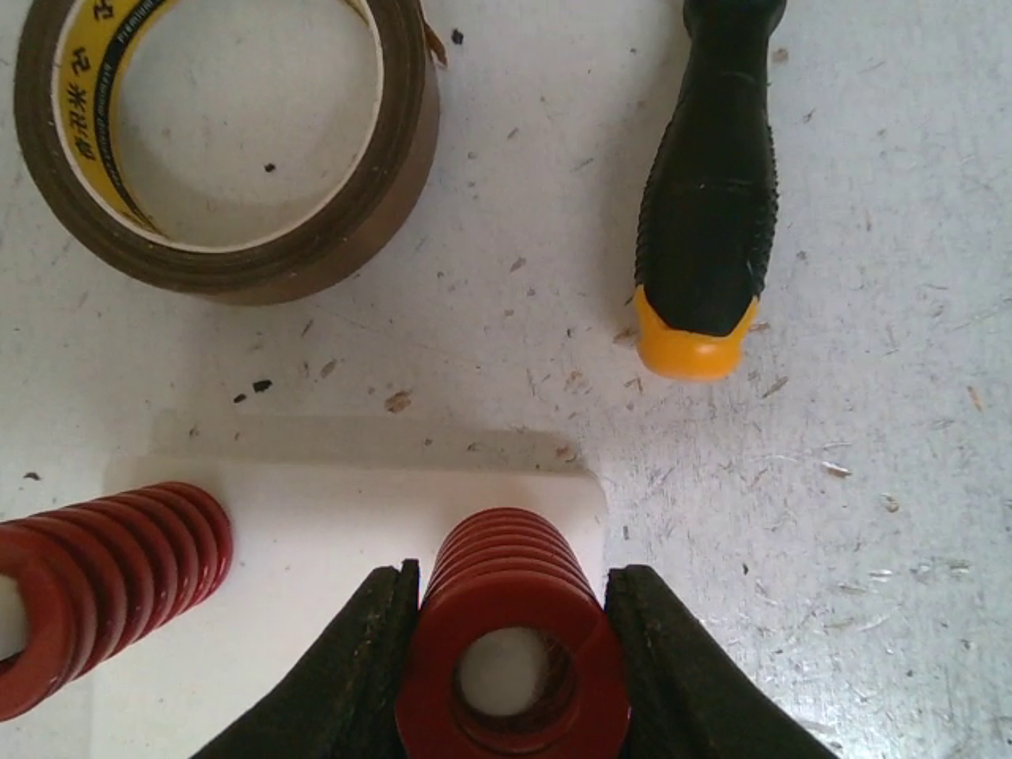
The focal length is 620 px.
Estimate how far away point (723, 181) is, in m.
0.13
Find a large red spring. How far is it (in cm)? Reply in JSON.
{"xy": [508, 585], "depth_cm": 8.2}
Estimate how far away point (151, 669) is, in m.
0.14
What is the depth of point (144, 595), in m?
0.11
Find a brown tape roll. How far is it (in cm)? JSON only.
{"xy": [68, 35], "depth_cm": 14.6}
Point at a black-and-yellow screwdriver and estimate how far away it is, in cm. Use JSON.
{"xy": [707, 214], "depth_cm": 12.6}
